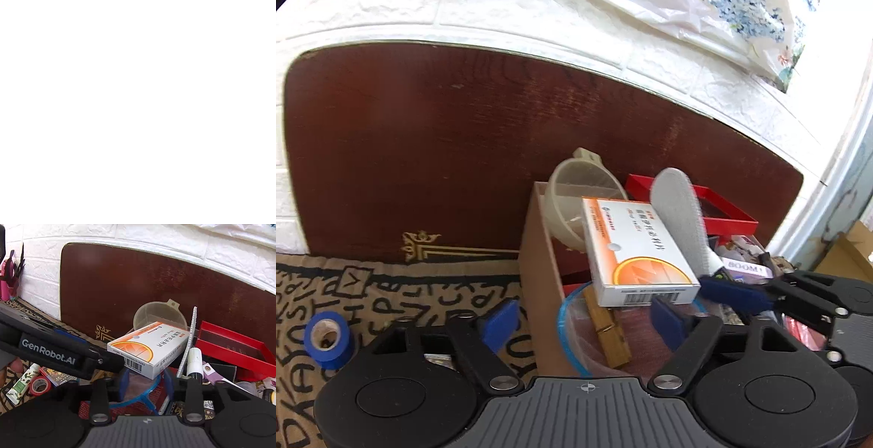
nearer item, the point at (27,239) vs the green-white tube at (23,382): green-white tube at (23,382)
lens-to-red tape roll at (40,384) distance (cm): 26.0
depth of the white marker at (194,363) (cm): 16.6
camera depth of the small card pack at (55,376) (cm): 28.5
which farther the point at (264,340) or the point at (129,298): point at (129,298)
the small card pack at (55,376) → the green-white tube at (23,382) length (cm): 7.8
